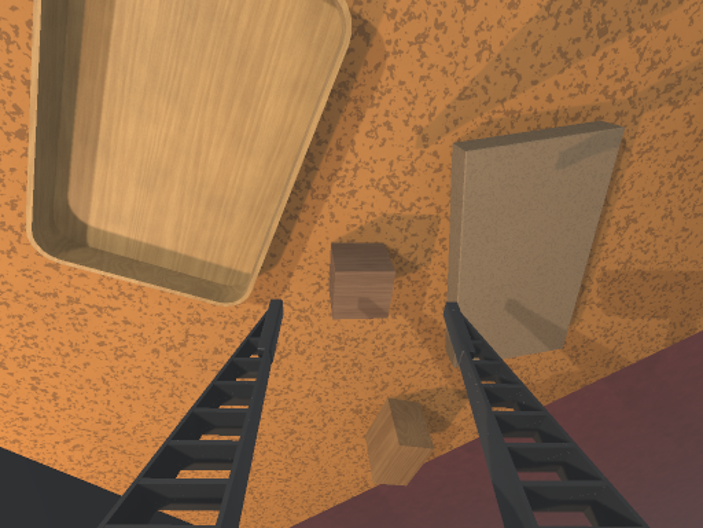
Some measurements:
Prompt: what is distance of the box near x=526, y=230 to the camera
A rough figure will do.
Response: Roughly 0.25 m.

Prompt: Work out how far the spot at x=522, y=215 is from the camera's viewpoint. A rough figure will do.
Response: It's about 0.25 m away.

Prompt: I need the actual distance from the box near x=526, y=230 to the spot at x=646, y=138, not the on-screen one. A rough figure will do.
Response: Around 0.11 m, point to point.

